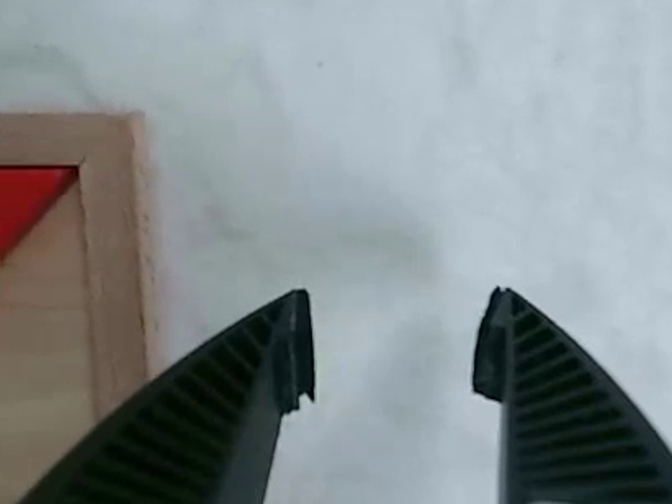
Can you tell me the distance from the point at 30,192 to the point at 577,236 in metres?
0.102

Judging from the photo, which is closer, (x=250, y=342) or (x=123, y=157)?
(x=250, y=342)

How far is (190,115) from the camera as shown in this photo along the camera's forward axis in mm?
138

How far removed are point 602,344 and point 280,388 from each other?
0.066 metres

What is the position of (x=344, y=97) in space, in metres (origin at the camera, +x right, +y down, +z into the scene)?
(0.002, -0.029, 0.135)

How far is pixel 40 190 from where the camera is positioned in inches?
5.43

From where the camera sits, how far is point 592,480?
87 millimetres

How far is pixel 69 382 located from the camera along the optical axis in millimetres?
153

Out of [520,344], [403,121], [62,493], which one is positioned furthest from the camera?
[403,121]

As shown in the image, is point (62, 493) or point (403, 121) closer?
point (62, 493)

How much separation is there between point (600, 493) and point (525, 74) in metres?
0.076

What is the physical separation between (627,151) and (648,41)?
2.0cm

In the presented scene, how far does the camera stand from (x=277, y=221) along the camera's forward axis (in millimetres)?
142

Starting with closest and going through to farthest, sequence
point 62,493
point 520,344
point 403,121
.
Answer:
point 62,493
point 520,344
point 403,121

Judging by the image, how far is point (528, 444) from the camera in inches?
3.68

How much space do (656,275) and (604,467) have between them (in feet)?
0.200

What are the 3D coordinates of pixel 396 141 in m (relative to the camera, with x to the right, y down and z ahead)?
(0.011, -0.021, 0.136)

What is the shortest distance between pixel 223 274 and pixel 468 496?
68 millimetres

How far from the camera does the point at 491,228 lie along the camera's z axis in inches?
5.46

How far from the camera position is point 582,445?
0.304 feet

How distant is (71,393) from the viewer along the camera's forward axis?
0.153 m

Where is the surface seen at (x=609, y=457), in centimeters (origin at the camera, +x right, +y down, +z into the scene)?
(3.3, 2.5, 9.1)

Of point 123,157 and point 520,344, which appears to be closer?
point 520,344
